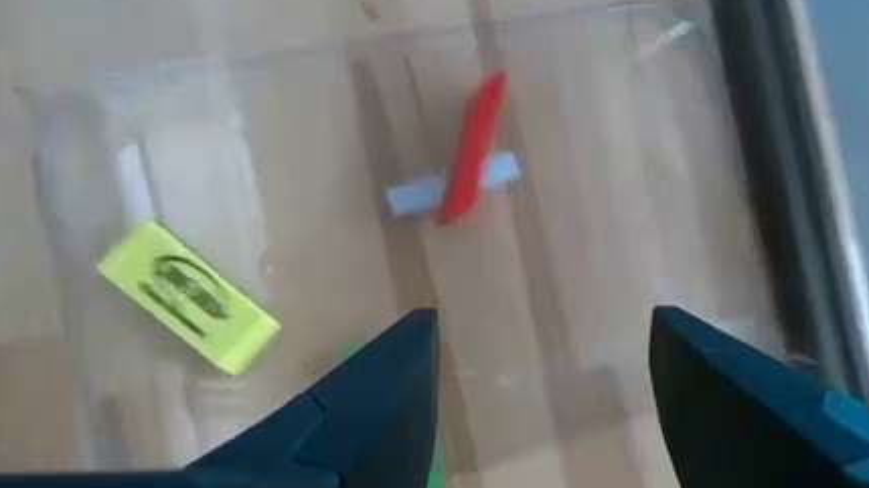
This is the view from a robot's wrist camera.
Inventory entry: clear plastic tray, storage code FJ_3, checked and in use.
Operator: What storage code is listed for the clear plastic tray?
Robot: FJ_3
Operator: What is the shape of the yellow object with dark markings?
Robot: A rectangular block
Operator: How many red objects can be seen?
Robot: Just one
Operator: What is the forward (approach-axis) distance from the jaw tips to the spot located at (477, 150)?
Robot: About 121 millimetres
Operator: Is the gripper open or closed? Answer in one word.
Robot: Open
